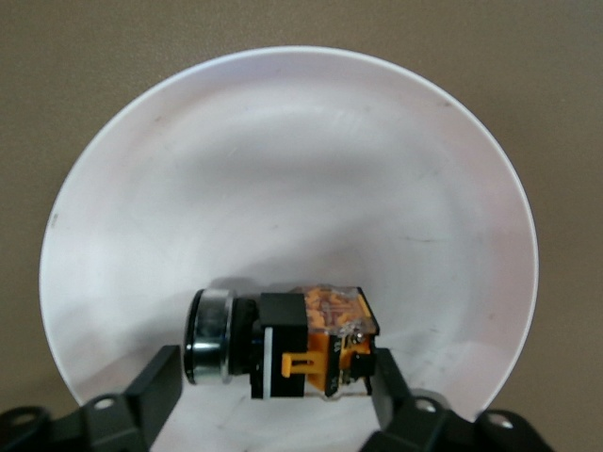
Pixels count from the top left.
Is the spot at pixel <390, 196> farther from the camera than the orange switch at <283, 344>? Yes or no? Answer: Yes
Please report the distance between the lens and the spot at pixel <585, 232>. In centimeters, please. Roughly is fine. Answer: 16
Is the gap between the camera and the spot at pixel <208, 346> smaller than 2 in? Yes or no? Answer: No
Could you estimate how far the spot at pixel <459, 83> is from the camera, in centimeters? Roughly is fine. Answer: 14
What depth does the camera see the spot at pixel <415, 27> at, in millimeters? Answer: 132
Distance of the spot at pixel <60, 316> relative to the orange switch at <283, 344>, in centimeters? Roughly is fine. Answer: 8
